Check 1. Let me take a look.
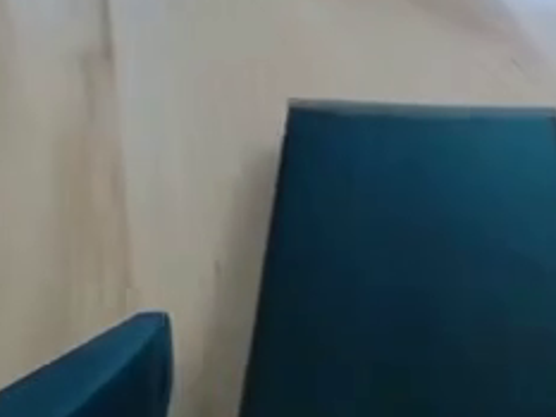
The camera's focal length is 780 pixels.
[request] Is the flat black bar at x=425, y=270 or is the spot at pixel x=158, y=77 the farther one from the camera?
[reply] the spot at pixel x=158, y=77
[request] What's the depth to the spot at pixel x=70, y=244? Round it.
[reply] approx. 13 centimeters
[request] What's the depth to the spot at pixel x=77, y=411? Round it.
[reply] approx. 8 centimeters
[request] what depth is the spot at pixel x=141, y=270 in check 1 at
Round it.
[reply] approx. 13 centimeters
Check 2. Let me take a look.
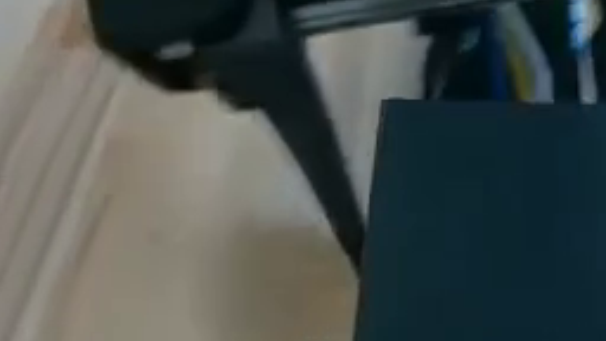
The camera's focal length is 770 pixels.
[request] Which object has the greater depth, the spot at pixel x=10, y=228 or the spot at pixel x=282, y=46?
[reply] the spot at pixel x=10, y=228
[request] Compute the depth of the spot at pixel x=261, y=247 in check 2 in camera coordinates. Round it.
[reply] approx. 25 centimeters
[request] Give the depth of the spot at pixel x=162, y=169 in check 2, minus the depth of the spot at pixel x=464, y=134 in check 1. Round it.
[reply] 15 centimeters
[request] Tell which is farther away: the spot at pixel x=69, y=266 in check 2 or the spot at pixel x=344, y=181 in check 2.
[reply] the spot at pixel x=69, y=266 in check 2
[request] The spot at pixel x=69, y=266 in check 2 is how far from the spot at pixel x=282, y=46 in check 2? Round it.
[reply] approx. 10 centimeters
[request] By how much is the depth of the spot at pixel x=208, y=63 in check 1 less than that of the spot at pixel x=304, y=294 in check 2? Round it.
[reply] 7 centimeters
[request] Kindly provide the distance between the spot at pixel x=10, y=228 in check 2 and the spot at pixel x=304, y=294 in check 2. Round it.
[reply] approx. 10 centimeters
